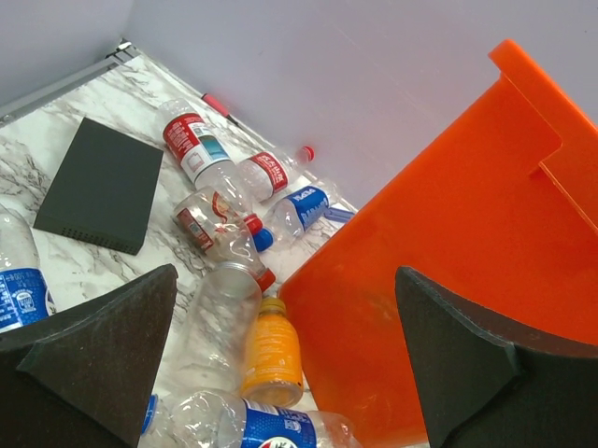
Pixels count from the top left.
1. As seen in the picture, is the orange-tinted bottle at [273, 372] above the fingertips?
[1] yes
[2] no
[2]
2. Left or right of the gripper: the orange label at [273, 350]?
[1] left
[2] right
[1]
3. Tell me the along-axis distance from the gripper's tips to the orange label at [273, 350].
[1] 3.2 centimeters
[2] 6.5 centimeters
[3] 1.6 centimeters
[2]
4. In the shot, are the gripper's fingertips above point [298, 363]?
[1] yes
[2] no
[1]
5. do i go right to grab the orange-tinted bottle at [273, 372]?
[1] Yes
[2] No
[2]
